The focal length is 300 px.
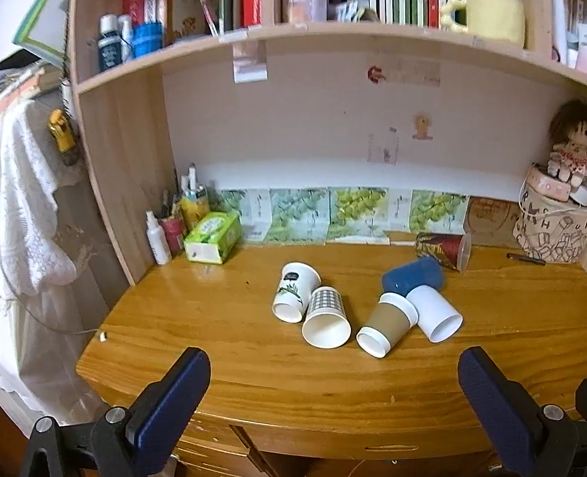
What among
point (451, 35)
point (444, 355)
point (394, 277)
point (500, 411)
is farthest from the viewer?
point (394, 277)

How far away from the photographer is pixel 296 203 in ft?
2.545

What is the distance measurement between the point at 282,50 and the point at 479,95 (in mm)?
462

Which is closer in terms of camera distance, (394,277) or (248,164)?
(394,277)

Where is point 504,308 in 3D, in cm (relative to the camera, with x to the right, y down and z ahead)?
(39.9, 12.8, 45.5)

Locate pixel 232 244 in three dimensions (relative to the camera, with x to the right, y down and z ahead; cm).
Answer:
(-14.6, 1.3, 71.0)

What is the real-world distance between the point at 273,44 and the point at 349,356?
2.156 ft

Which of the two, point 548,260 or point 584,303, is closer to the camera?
point 584,303

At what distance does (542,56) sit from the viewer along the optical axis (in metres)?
0.251

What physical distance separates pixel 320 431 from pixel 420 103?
0.666 m

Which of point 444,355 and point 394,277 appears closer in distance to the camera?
point 444,355

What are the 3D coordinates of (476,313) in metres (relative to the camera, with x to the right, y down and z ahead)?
(0.330, 0.133, 0.458)

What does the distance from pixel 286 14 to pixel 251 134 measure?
0.382m

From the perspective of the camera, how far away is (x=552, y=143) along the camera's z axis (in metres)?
0.519

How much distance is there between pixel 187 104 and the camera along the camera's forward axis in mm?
686

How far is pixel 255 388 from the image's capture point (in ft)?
1.274

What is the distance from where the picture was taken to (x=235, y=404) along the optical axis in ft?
1.198

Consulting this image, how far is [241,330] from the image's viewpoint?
489mm

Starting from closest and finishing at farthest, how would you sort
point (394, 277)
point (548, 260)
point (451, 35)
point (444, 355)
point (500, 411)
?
point (500, 411)
point (451, 35)
point (444, 355)
point (394, 277)
point (548, 260)

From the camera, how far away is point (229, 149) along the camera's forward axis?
733mm

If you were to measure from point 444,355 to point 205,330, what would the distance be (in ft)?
1.314

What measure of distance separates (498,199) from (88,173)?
0.956m

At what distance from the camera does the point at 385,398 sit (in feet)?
1.149
